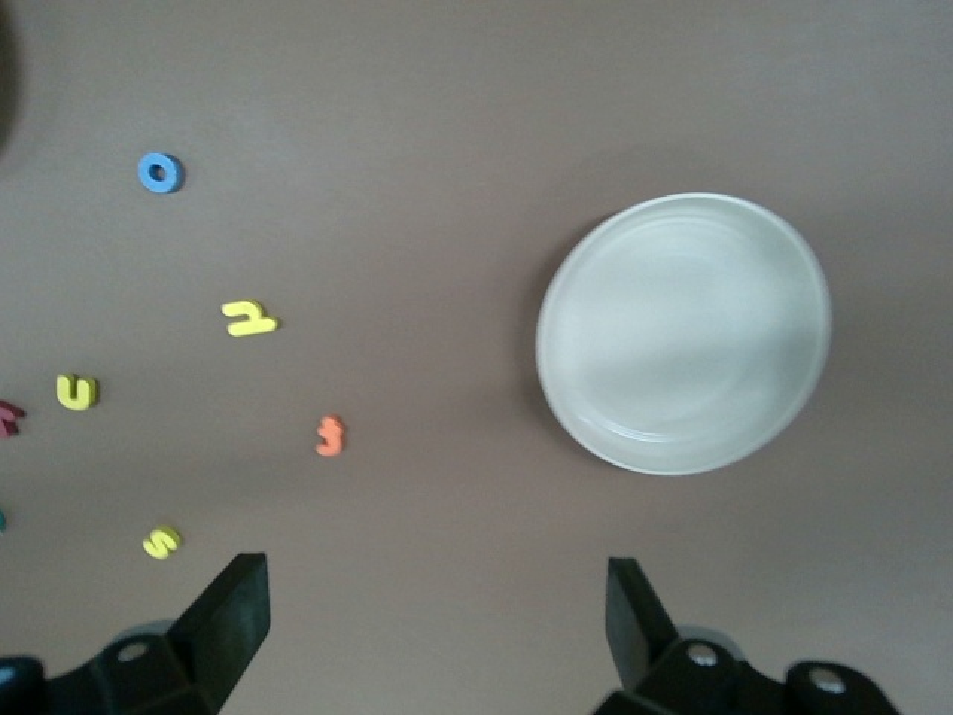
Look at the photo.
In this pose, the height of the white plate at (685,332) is 2 cm.
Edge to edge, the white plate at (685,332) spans 20 cm.
